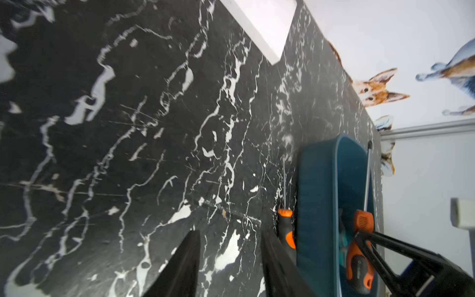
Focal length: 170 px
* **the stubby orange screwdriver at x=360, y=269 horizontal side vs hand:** right
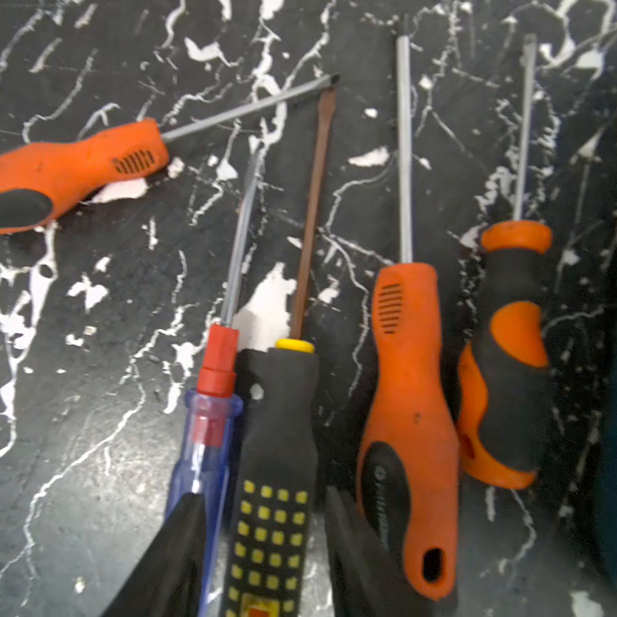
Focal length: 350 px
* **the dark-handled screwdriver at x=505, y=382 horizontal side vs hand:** right
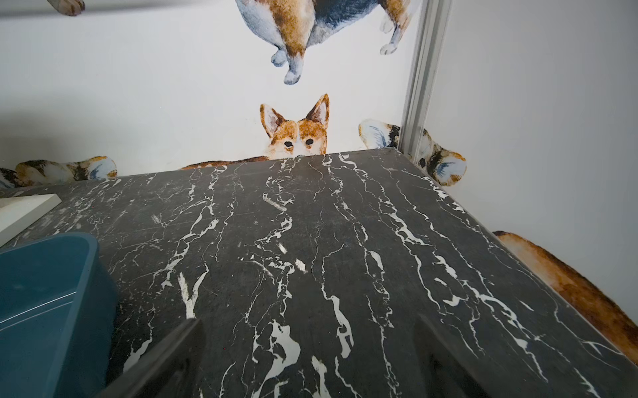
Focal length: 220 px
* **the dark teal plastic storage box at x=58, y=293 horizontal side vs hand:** left
